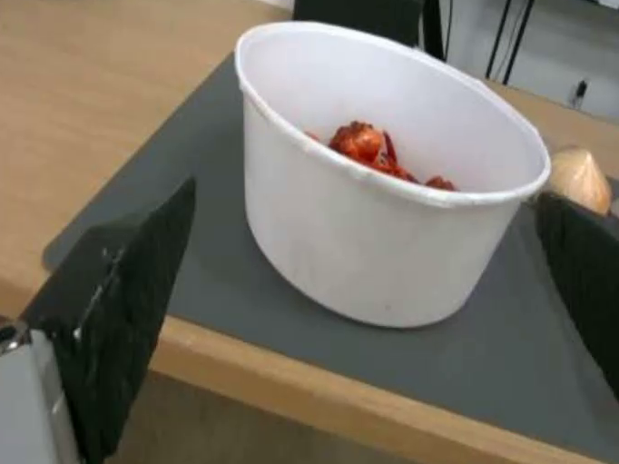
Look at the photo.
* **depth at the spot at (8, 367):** 0.074 metres
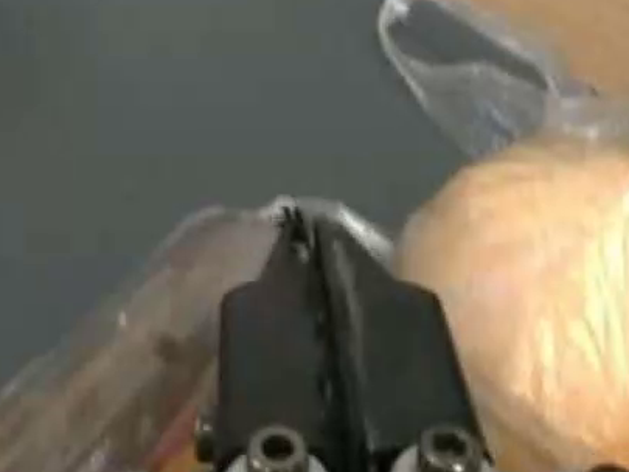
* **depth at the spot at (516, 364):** 0.151 metres
